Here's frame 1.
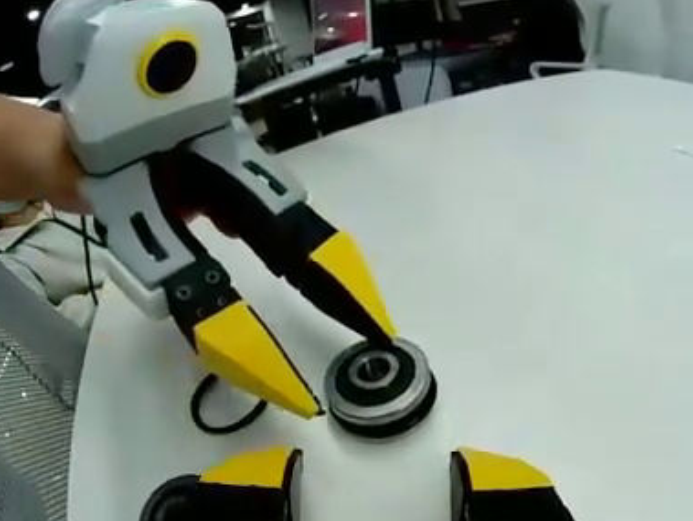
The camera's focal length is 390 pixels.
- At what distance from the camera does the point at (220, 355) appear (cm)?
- The depth is 12.0 centimeters.
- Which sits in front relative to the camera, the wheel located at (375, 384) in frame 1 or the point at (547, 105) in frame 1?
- The wheel located at (375, 384) in frame 1 is the nearer one.
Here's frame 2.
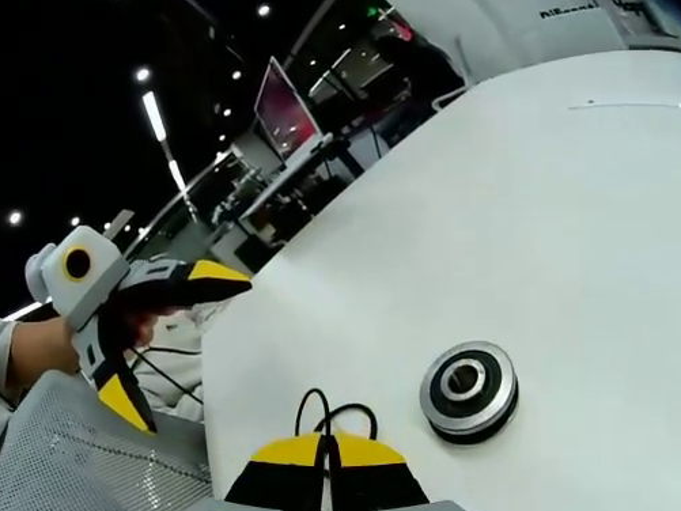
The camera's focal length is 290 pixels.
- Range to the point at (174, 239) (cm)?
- Somewhere near 412.1 centimeters.
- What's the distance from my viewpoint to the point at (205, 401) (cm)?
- Roughly 26.7 centimeters from the viewpoint.
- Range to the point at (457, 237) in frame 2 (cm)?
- I'd estimate 21.6 centimeters.
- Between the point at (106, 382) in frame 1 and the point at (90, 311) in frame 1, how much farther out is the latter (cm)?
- I'd say 41.2 centimeters.
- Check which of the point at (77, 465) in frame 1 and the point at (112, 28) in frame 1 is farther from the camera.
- My answer is the point at (77, 465) in frame 1.
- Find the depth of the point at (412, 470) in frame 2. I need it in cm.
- Somewhere near 9.5 centimeters.
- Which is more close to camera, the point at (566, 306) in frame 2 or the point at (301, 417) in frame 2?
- Going with the point at (566, 306) in frame 2.
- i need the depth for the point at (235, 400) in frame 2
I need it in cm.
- 22.9 centimeters.
